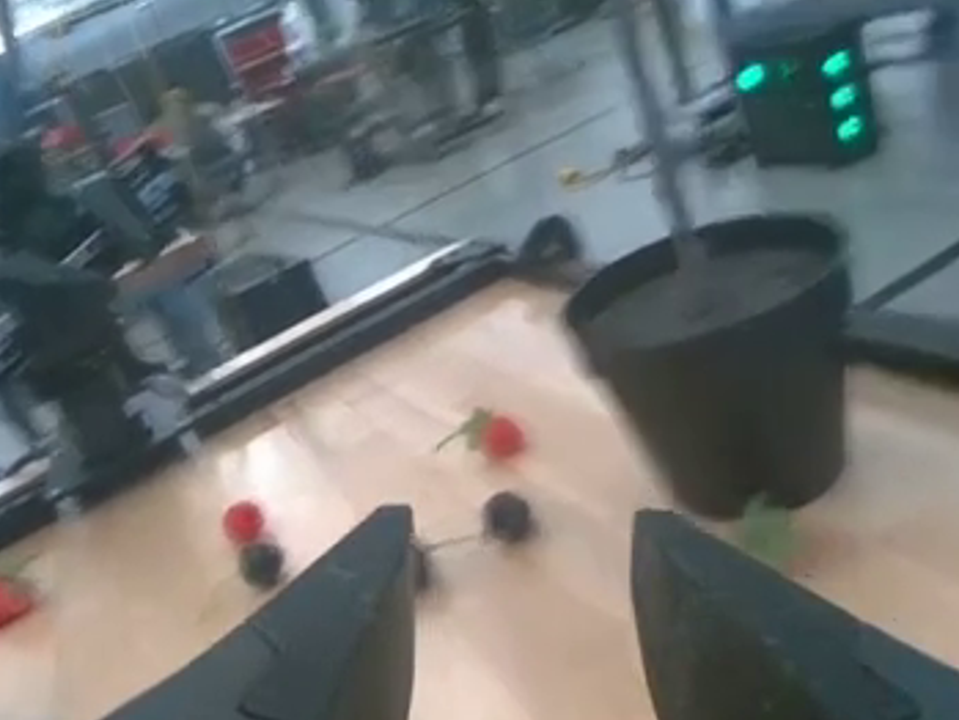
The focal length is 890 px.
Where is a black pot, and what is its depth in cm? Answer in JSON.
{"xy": [724, 372], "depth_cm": 33.2}
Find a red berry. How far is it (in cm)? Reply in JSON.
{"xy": [243, 520], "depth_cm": 55.1}
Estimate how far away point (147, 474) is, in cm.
74.0
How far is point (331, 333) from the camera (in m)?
0.818
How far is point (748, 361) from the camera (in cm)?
32.9
